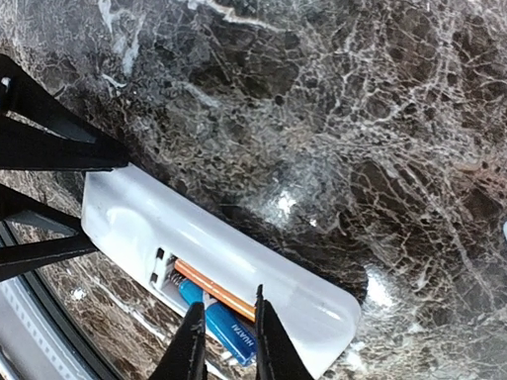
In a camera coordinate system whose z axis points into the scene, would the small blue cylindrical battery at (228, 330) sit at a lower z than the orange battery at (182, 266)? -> yes
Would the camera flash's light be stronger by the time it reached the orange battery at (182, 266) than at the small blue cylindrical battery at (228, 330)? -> no
